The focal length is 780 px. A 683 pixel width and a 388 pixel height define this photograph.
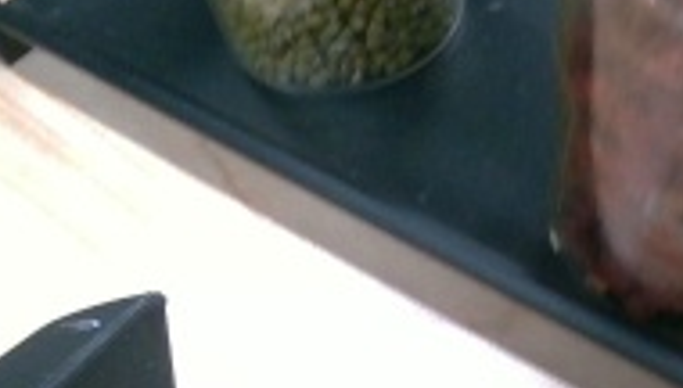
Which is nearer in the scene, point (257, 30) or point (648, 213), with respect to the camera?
point (648, 213)

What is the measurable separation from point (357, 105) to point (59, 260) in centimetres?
8.1

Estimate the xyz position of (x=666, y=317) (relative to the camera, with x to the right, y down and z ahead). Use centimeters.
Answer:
(6.2, 2.3, 13.9)

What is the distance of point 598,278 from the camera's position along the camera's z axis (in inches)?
5.71

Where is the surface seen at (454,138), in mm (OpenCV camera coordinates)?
(27, -13, 185)

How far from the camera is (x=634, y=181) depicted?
0.395 ft

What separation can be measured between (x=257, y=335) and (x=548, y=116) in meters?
0.084

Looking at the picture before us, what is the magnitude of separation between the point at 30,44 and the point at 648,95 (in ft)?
0.594

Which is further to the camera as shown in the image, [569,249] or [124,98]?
[124,98]

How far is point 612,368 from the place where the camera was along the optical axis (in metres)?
0.152

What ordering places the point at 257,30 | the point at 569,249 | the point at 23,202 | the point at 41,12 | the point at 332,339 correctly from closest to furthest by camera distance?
the point at 569,249, the point at 332,339, the point at 257,30, the point at 23,202, the point at 41,12

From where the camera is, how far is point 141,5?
0.238m

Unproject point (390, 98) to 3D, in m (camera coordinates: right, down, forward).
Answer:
(0.013, -0.023, 0.196)

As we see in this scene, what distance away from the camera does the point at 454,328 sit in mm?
166

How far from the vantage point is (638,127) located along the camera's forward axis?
11.3 centimetres

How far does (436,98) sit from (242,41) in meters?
0.049

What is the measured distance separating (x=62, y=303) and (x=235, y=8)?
0.260 feet

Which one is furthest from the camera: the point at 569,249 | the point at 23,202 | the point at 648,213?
the point at 23,202

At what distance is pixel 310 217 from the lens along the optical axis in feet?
0.636

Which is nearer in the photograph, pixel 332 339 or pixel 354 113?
pixel 332 339

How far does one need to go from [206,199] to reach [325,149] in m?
0.034

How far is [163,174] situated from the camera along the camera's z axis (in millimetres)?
213

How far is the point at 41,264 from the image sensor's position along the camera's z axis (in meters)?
0.203
